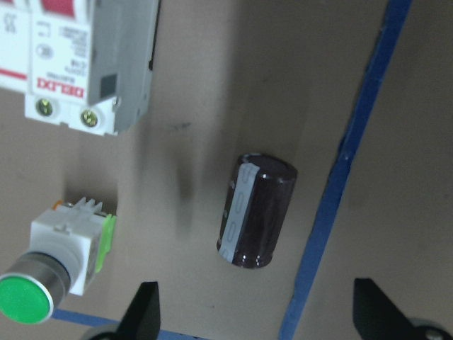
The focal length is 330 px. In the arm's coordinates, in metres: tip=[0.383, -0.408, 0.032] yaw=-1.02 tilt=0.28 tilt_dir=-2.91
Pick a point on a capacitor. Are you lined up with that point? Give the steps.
Capacitor: pixel (262, 184)
Where the gripper would land: (254, 248)
Error right in the picture ≈ 0.002 m
Error up in the picture ≈ 0.053 m
Picture right, in the arm's axes = (cos(yaw), sin(yaw)) = (cos(-1.02), sin(-1.02)) = (0.523, -0.852)
Picture up, in the arm's axes = (-sin(yaw), cos(yaw)) = (0.852, 0.523)
Move = error right × picture right + error up × picture up = 0.002 × (0.523, -0.852) + 0.053 × (0.852, 0.523) = (0.046, 0.026) m
New position = tip + move = (0.383, -0.408) + (0.046, 0.026) = (0.429, -0.382) m
Distance to move = √(0.046² + 0.026²) = 0.053 m
Lined up (within 0.02 m)? 0.053 ≥ 0.02, so no
